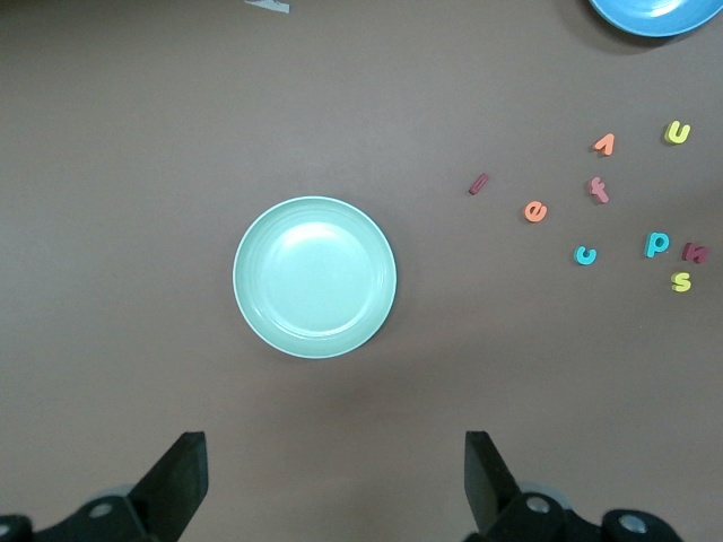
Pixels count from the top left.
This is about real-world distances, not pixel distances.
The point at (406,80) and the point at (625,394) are 49 cm apart.
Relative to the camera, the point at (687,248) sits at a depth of 55 cm.
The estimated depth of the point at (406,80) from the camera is 53 cm.
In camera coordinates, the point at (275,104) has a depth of 53 cm.
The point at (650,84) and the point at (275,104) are 46 cm apart.
